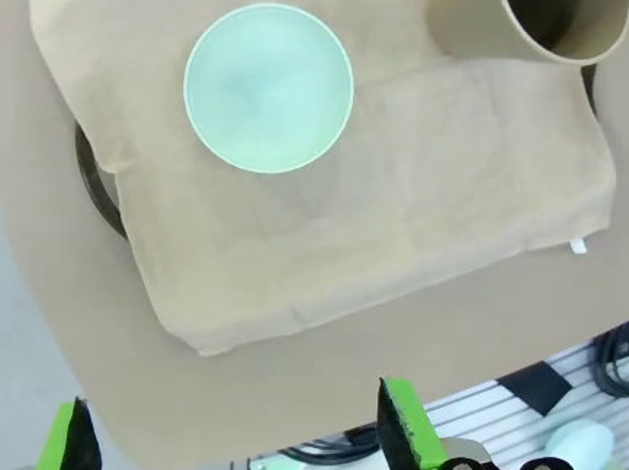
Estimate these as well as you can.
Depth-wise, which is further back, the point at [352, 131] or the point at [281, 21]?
the point at [352, 131]
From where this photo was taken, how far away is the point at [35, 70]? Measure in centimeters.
37.8 centimeters
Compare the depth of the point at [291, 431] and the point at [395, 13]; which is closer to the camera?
the point at [395, 13]
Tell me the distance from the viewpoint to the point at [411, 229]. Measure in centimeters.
41.9 centimeters
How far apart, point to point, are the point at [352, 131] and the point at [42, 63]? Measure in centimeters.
26.0 centimeters
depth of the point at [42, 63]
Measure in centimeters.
37.7 centimeters
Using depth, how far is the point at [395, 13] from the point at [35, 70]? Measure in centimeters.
29.5 centimeters
